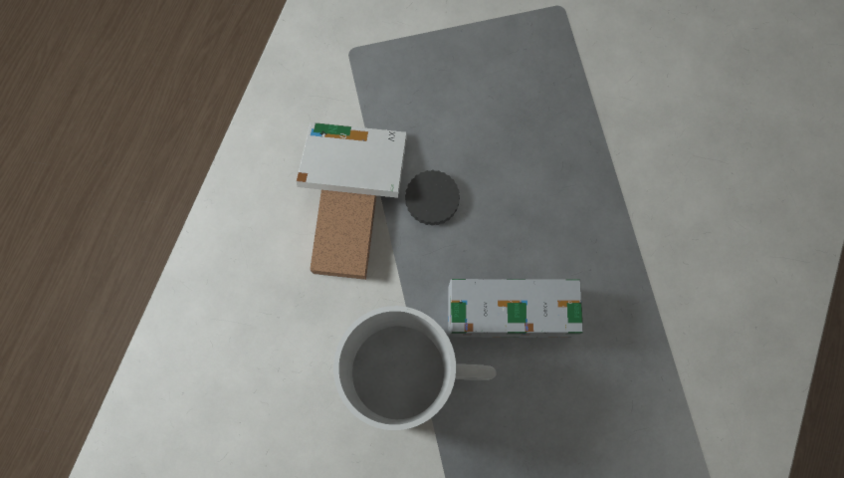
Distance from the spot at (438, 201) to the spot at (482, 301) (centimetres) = 11.1 centimeters
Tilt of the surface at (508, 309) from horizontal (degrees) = 0 degrees
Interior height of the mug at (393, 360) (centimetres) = 11.3 centimeters
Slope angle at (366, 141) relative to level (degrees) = 19 degrees
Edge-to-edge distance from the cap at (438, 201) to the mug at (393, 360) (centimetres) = 9.4 centimeters
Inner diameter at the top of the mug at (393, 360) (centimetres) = 8.2 centimeters
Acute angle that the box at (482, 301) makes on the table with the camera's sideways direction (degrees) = 0 degrees
